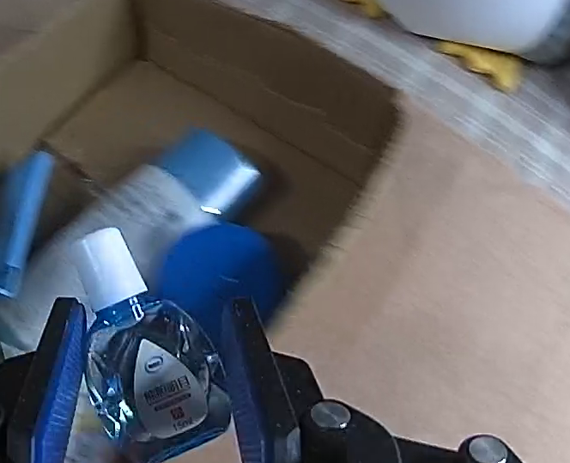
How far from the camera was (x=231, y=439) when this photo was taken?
0.212 m

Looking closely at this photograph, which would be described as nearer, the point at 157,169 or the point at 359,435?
the point at 359,435

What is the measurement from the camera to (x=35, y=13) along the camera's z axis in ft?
1.032

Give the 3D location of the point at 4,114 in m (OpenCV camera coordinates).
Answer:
(-0.135, -0.056, 0.228)

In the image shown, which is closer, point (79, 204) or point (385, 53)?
point (79, 204)

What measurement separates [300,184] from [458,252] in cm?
8.8

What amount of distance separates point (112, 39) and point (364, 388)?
22.0cm

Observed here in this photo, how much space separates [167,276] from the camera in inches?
7.90

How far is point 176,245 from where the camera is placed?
20.7 cm

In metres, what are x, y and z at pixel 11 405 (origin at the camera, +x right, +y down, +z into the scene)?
(-0.044, 0.031, 0.077)

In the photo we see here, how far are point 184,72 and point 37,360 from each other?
22.4 centimetres

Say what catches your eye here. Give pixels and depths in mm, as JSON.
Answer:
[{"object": "small eye-drop bottle", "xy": [149, 368], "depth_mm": 113}]

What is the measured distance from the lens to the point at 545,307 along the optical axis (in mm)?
251

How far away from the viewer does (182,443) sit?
11.3 cm

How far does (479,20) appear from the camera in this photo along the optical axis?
286mm

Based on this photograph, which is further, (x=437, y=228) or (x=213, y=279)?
(x=437, y=228)

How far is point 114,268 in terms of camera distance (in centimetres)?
11.7

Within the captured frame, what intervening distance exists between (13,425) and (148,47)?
0.256 m
